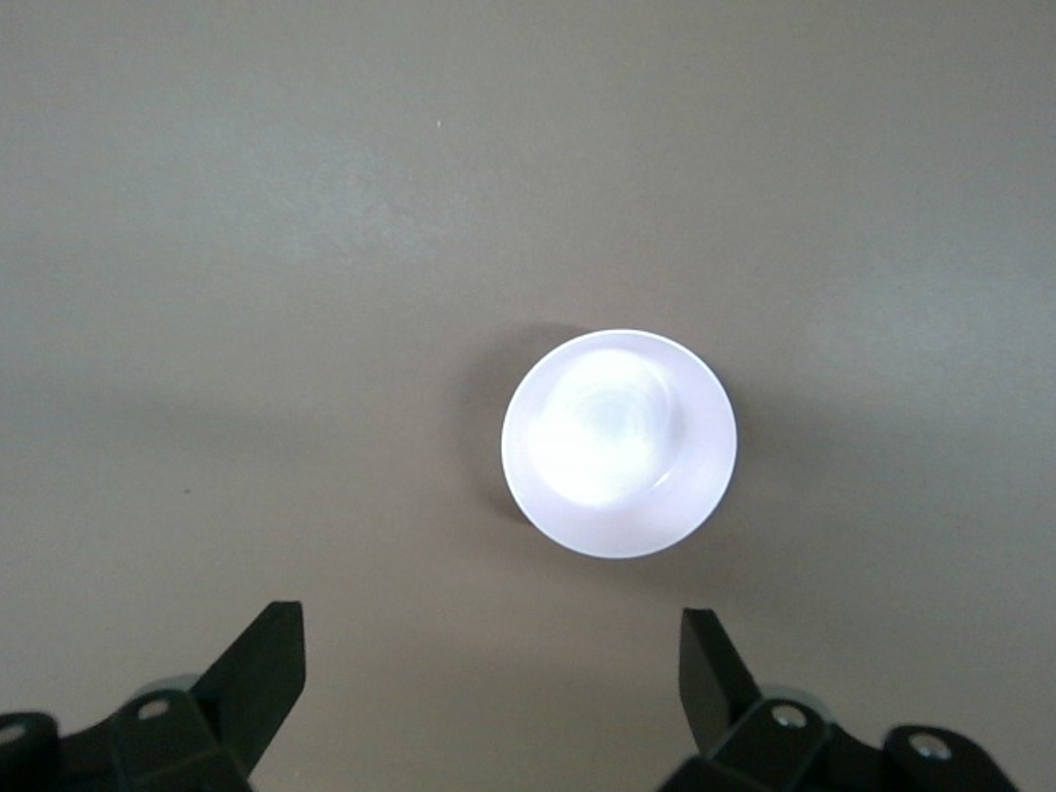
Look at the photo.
Side to side, the width of the white bowl near <617, 429> is about 12 cm.
